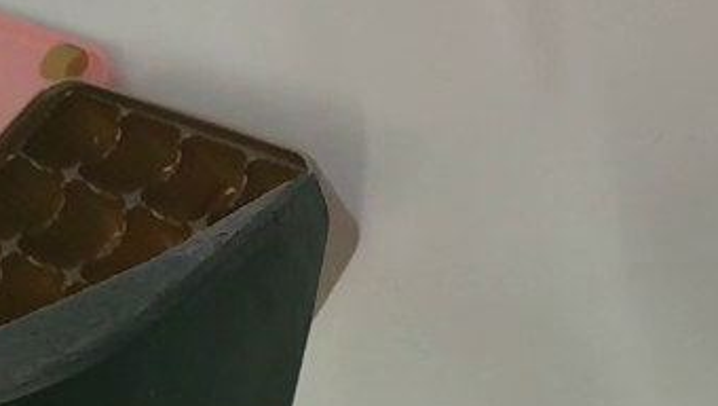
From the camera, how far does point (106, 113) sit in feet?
1.68

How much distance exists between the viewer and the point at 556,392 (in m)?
0.40

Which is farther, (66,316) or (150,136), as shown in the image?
(150,136)

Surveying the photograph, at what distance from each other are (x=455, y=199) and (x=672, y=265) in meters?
0.12

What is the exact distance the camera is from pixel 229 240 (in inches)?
4.68

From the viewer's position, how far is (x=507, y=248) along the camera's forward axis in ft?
1.46

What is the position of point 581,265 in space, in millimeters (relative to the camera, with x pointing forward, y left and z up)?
(428, -106, -30)

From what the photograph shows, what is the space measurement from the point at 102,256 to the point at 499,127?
0.20 metres

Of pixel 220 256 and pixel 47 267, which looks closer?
pixel 220 256

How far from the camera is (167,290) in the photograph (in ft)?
0.34

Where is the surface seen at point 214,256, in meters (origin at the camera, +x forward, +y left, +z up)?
(0.113, 0.016, -0.006)

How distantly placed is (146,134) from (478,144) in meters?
0.17

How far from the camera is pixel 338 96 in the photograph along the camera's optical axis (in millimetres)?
533

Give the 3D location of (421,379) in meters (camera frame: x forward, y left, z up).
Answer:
(0.429, -0.030, -0.079)

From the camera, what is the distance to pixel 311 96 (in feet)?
1.77

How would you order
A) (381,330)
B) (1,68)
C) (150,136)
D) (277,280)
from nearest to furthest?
(277,280), (381,330), (150,136), (1,68)

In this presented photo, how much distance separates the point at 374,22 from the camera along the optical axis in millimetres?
553

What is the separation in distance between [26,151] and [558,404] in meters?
0.30

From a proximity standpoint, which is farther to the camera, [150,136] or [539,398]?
[150,136]

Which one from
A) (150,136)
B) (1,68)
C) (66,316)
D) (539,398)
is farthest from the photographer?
(1,68)

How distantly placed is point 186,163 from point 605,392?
0.23m

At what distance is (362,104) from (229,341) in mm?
414

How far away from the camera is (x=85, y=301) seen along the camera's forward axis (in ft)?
0.34
